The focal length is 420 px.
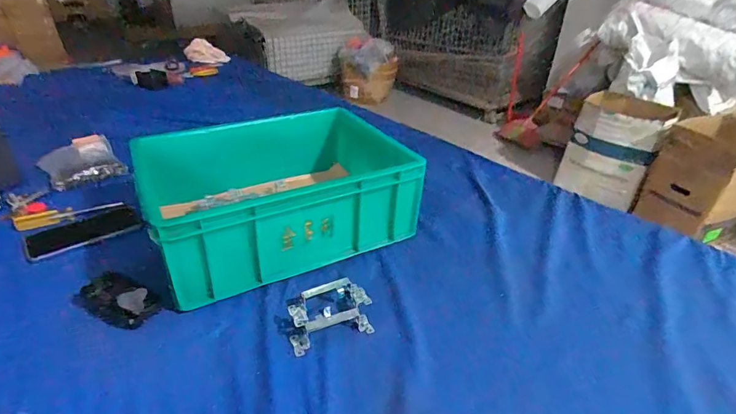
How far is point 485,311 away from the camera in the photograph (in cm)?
60.3

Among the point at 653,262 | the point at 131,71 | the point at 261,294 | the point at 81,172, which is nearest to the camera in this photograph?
the point at 261,294

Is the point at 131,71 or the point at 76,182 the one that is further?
the point at 131,71

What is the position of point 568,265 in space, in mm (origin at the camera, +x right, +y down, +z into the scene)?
(330, 96, 707)

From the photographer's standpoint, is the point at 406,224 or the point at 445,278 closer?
the point at 445,278

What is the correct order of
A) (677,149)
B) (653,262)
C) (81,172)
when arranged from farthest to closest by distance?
(677,149), (81,172), (653,262)

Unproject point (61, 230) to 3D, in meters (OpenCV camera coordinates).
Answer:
(-0.528, 0.041, 0.713)

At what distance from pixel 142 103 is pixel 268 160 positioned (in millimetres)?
1016

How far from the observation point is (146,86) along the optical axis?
157.1cm

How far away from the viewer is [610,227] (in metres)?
0.80

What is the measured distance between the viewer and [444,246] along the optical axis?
0.72 metres

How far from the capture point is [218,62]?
1732 millimetres

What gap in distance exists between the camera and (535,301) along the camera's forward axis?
62.8cm

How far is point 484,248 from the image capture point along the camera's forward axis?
736mm

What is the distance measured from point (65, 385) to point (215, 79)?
1.41 meters

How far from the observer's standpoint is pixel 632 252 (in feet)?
2.39

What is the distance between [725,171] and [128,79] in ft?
8.24

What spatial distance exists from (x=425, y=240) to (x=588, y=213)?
362mm

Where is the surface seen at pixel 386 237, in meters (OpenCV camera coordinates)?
(0.031, 0.051, 0.714)

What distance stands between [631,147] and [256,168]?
2100 millimetres

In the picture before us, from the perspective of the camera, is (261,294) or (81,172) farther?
(81,172)

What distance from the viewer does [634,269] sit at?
690 mm

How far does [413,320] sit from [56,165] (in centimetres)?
84.6
